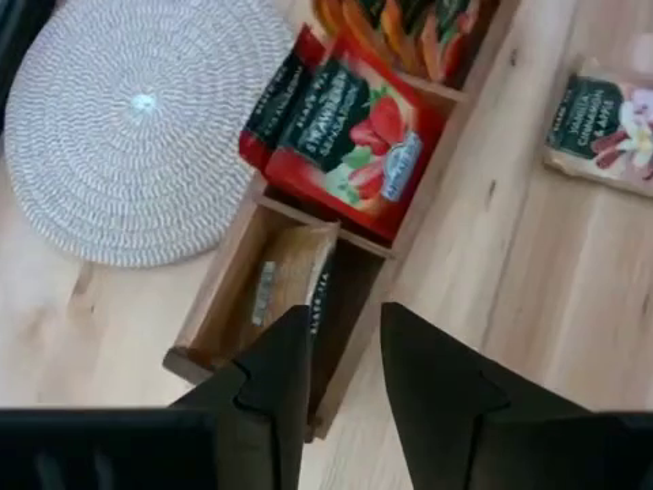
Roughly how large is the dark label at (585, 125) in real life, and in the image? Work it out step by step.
Physical span ≈ 4.1 cm
Edge pixels: (576, 154), (601, 81)
Apparent span = sqrt((601 - 576)^2 + (154 - 81)^2) = 77 px
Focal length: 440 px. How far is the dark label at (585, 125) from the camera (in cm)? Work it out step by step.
Depth = focal length * physical span / apparent span = 440 * 4.1 / 77 = 23.4 cm
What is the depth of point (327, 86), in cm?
17.5
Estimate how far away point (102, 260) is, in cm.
25.4
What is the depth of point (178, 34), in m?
0.27
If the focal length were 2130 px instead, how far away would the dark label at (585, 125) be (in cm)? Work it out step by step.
Depth = focal length * physical span / apparent span = 2130 * 4.1 / 77 = 113.4 cm
